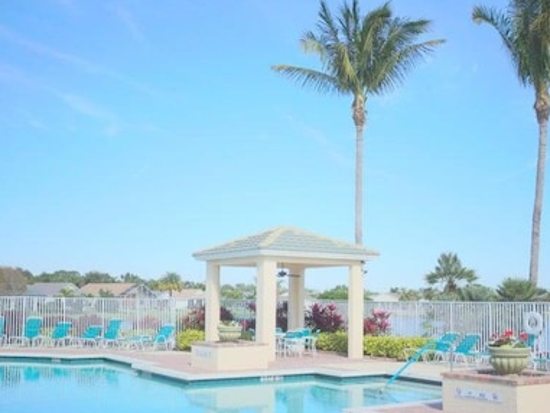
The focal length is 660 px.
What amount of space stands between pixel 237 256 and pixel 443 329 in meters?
6.97

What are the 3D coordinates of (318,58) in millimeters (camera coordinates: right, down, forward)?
(1774, -6010, 27292)

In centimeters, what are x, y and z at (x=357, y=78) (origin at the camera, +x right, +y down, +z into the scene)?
(328, -507, 2659)

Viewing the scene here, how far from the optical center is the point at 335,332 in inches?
918

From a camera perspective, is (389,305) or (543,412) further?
(389,305)

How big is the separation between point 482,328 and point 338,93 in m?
11.9

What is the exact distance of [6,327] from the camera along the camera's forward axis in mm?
25162

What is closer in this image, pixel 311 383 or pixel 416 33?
pixel 311 383

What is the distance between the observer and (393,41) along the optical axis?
26.4m

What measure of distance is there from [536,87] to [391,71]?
595cm

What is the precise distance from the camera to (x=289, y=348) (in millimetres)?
21853

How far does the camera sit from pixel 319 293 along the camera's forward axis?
54.8 m

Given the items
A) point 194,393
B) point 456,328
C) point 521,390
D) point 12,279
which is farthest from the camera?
point 12,279

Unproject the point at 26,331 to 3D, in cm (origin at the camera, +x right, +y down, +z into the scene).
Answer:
(-898, 453, 2415)

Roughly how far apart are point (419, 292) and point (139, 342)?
36.2 m

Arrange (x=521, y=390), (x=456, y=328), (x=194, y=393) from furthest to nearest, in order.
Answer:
(x=456, y=328)
(x=194, y=393)
(x=521, y=390)

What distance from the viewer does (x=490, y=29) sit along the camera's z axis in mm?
24089

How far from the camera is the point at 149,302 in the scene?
25657 mm

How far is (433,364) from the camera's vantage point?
747 inches

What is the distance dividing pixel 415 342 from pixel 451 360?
206 centimetres

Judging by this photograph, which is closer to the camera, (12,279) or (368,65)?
(368,65)

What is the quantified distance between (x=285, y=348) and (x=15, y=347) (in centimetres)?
996

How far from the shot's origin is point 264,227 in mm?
23224
